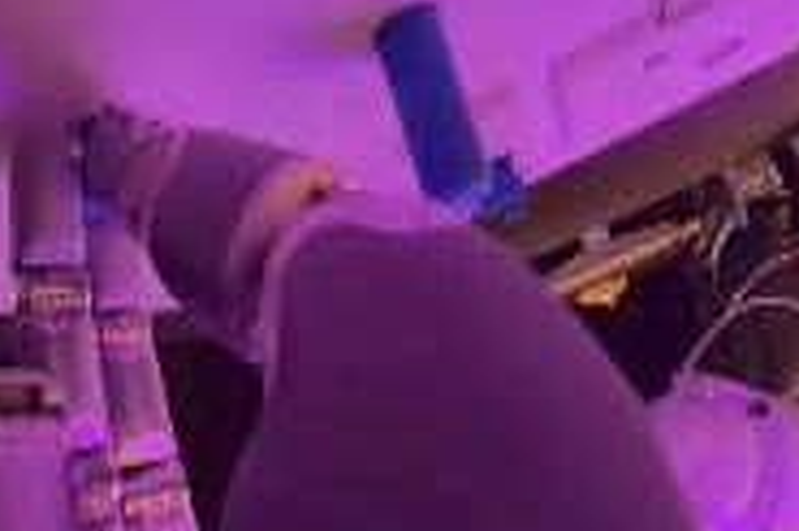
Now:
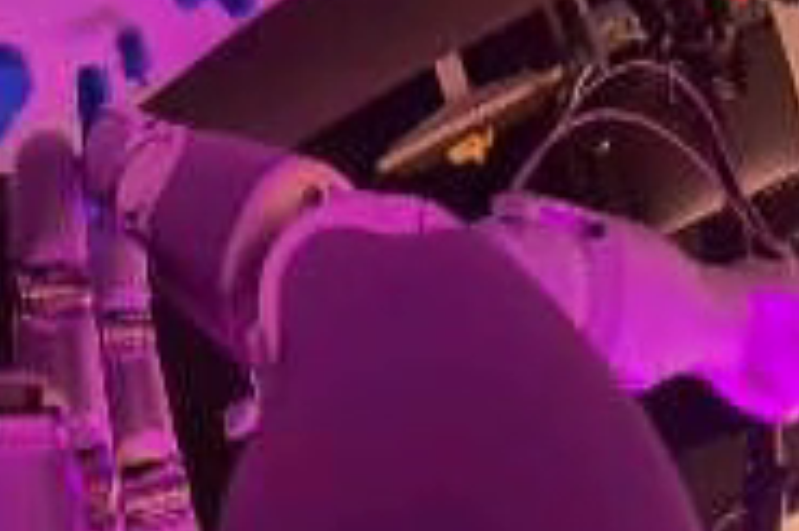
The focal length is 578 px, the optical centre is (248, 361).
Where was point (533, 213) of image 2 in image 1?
[708, 394]
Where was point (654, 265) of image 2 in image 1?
out of view
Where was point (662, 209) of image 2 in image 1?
[796, 366]
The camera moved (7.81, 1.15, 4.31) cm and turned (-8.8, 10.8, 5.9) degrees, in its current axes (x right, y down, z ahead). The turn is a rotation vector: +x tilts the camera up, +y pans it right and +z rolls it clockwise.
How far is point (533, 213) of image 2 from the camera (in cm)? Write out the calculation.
Match in image 1: (708, 394)
Lens distortion: too large to triangulate
Estimated depth ≈ 34.5 cm
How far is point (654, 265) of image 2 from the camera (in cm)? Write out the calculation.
Match in image 1: out of view, so can't triangulate
Estimated depth ≈ 36.2 cm
